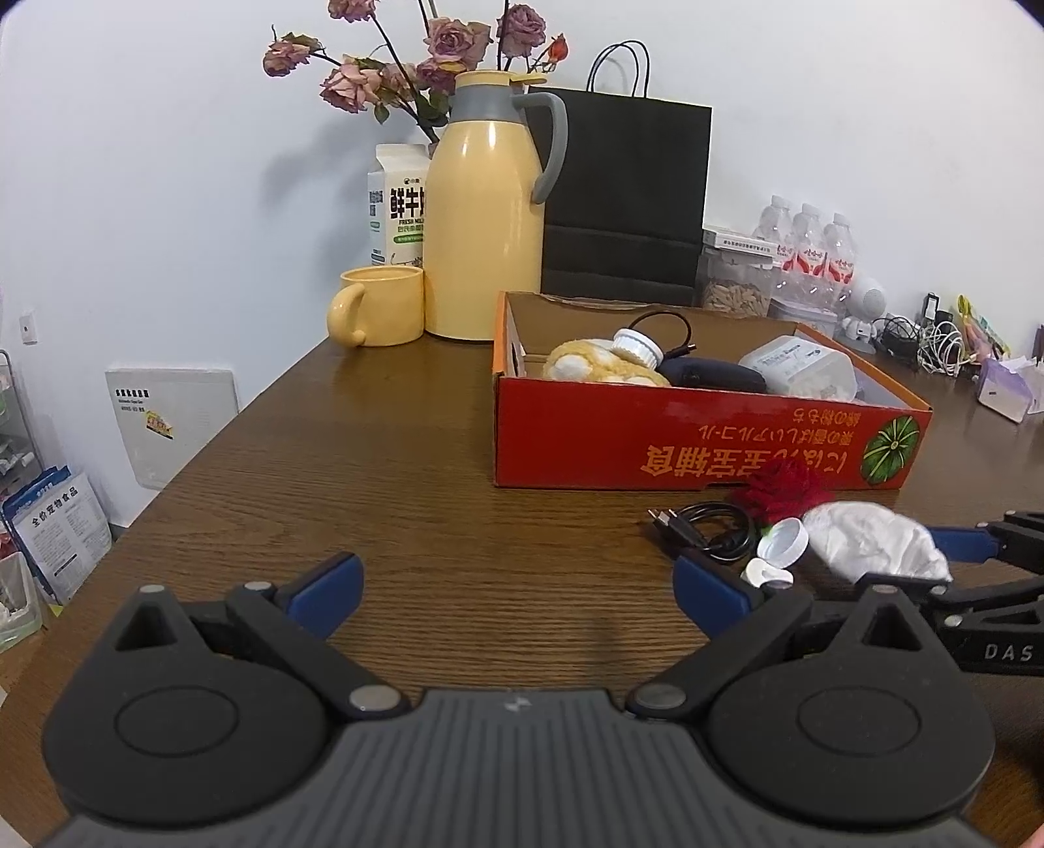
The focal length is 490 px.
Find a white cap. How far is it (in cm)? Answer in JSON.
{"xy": [632, 346], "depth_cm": 34.4}
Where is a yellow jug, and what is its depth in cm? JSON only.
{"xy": [487, 190], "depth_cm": 46.4}
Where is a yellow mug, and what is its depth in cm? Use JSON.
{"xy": [378, 307], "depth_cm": 49.3}
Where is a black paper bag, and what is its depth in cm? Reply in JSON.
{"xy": [625, 204], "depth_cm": 59.4}
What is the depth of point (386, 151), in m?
0.530
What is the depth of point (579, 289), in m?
0.648
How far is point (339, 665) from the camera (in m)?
0.066
